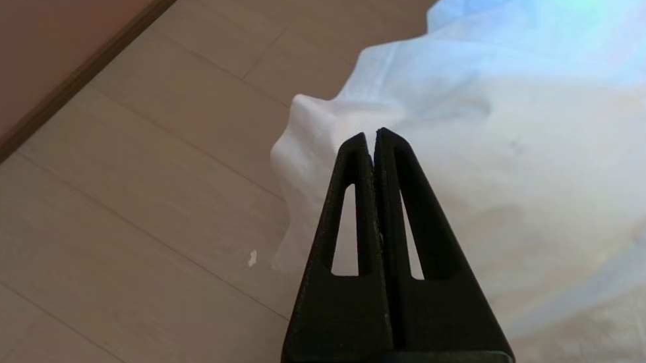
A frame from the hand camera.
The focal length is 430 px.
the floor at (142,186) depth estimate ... 86.7 cm
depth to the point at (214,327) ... 79.6 cm
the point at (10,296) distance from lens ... 78.8 cm
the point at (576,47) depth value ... 35.3 cm
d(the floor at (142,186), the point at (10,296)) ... 29.0 cm
